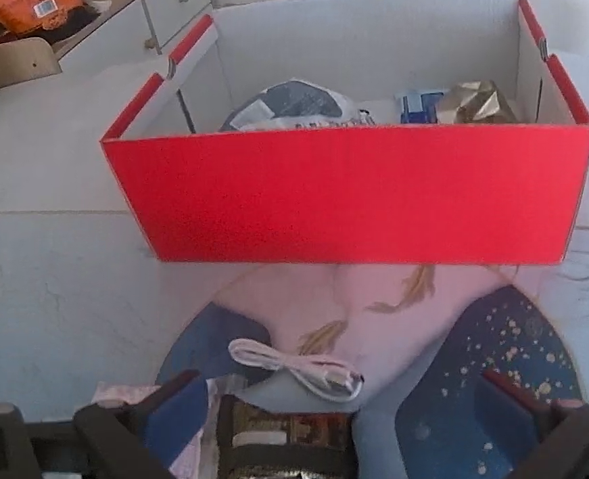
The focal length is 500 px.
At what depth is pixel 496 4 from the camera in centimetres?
36.3

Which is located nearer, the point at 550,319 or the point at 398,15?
the point at 550,319

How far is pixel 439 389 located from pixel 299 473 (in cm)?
9.3

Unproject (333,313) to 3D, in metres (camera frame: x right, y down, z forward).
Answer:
(0.023, 0.045, 0.302)

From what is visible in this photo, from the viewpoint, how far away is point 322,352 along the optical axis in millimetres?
285

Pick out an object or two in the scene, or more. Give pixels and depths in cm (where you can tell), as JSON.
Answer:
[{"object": "red box", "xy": [355, 198], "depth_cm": 28.0}, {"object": "white coiled cable", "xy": [294, 367]}, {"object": "pink barcoded packet", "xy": [118, 394]}, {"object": "dark foil packet", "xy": [287, 455], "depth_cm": 20.8}]

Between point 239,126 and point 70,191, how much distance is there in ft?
0.663

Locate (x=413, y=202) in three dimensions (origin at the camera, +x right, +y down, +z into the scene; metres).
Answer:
(0.066, -0.021, 0.274)

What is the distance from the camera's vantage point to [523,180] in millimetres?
247

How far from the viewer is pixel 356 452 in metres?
0.224

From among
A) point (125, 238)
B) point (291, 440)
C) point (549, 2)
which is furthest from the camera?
point (549, 2)

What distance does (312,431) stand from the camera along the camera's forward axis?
0.219 m

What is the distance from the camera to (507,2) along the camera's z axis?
1.178 feet

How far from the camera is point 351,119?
0.386 meters

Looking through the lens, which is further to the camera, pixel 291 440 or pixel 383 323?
pixel 383 323

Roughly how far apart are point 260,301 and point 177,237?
0.073 metres

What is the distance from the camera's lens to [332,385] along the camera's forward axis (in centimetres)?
25.1

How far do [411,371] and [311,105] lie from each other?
22.4cm
